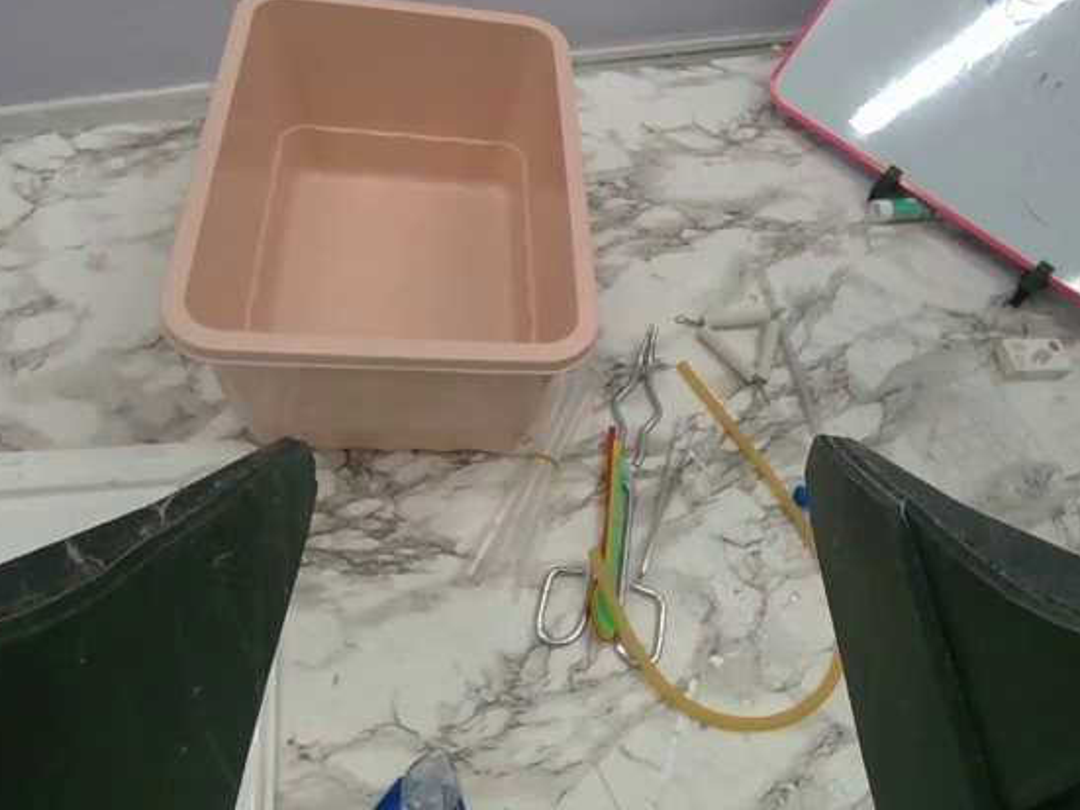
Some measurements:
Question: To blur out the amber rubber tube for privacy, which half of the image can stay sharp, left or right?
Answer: Left.

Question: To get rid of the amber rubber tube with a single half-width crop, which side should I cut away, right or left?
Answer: Right.

